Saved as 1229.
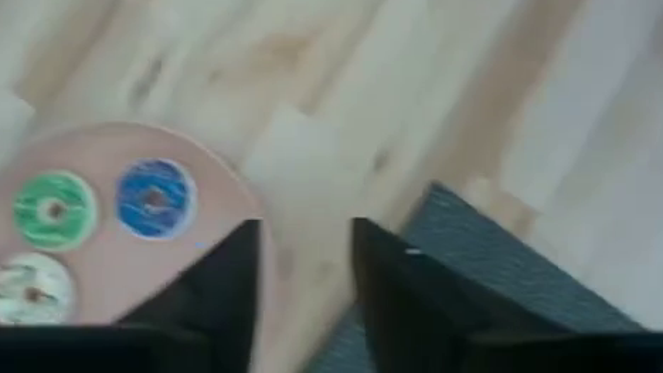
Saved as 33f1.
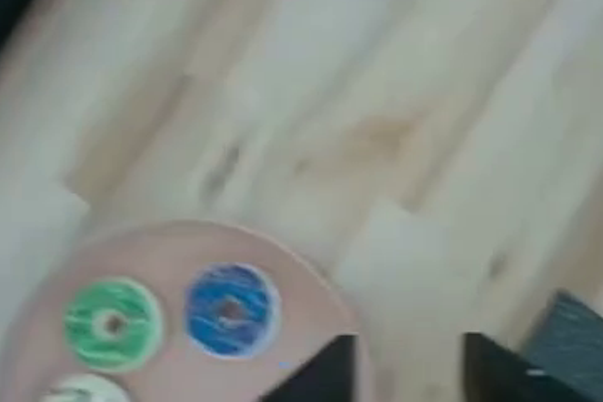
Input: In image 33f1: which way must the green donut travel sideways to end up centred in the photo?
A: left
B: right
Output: B: right
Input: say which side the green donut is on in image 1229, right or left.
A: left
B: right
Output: A: left
